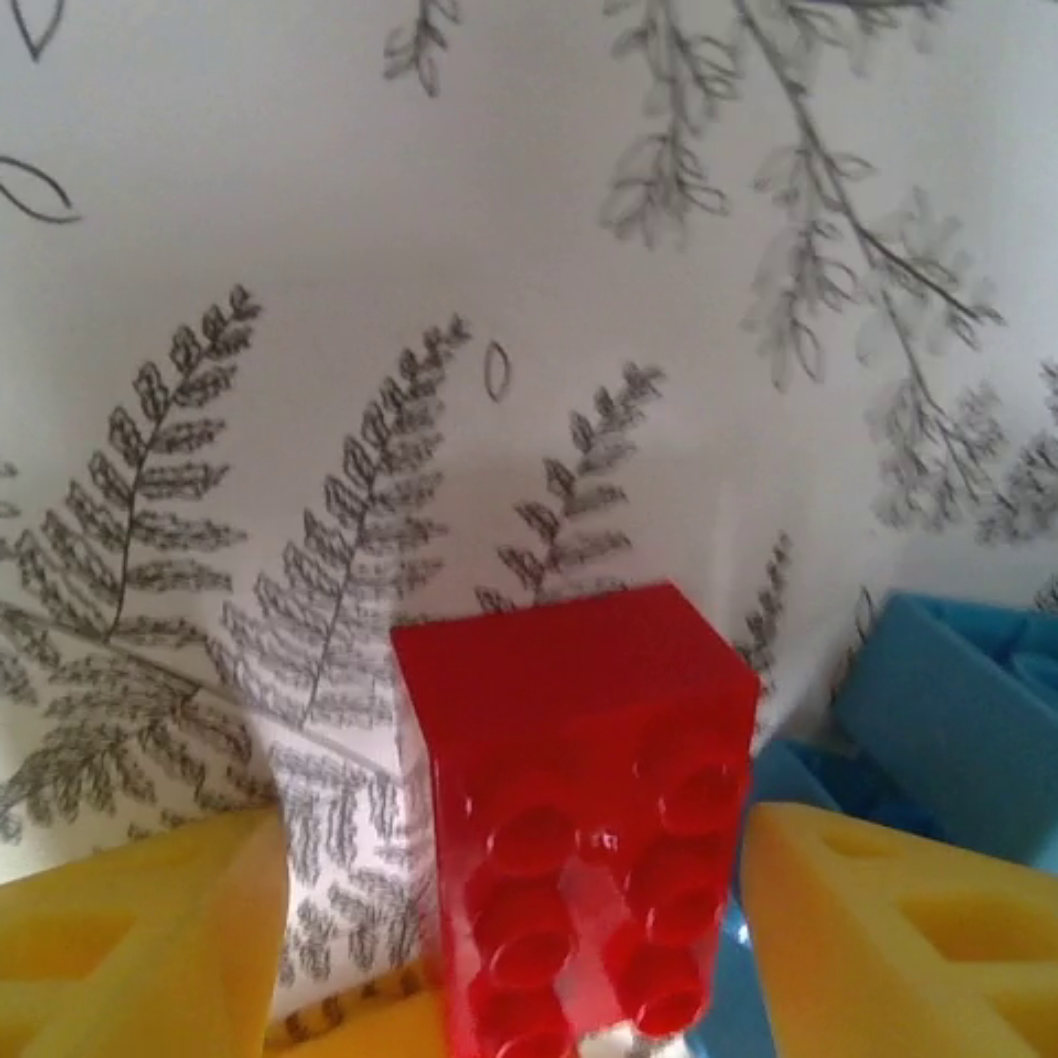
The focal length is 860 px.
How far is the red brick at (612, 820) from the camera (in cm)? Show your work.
True span ~ 3.0 cm
Endpoints: (437, 845), (742, 802)
Apparent span = sqrt((742 - 437)**2 + (845 - 802)**2) = 308 px
Distance = focal length * true span / apparent span = 860 * 3.0 / 308 = 8.4 cm
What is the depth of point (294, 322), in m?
0.071
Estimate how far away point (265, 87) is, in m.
0.063
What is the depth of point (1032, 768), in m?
0.087
